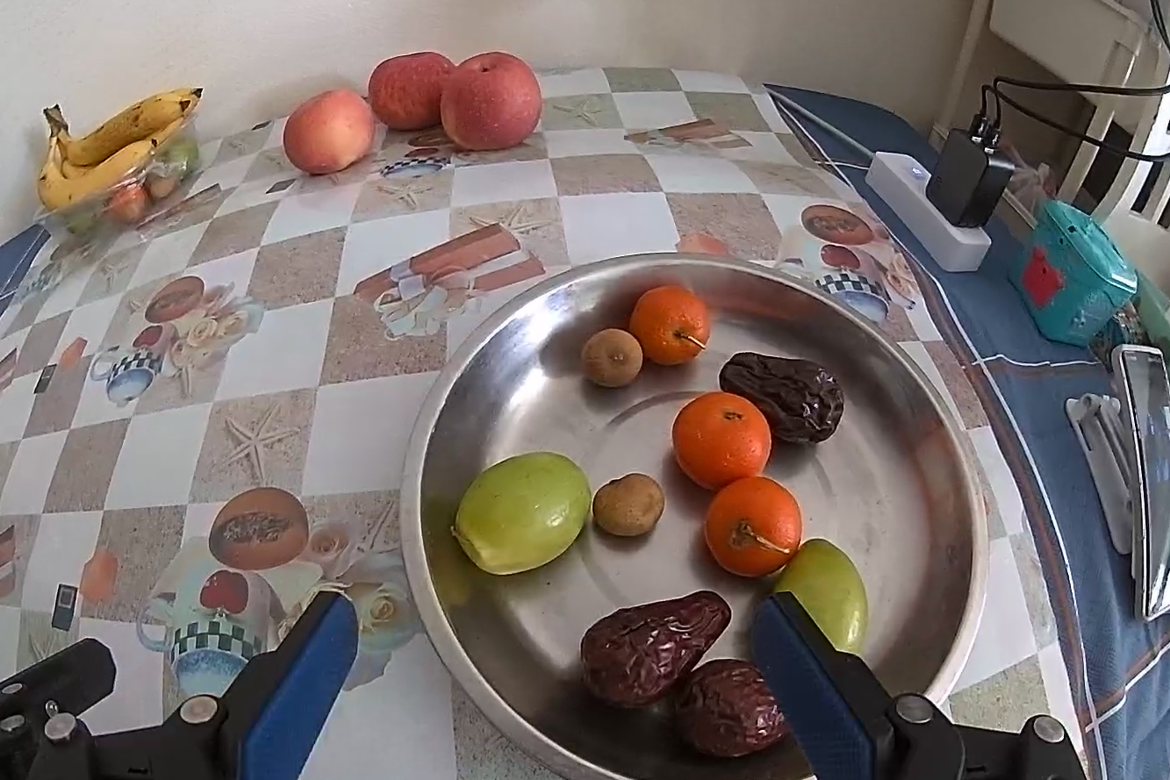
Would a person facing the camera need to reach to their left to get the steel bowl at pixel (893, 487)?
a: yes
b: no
a

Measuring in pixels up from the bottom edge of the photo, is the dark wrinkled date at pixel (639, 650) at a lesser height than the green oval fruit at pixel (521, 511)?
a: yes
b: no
a

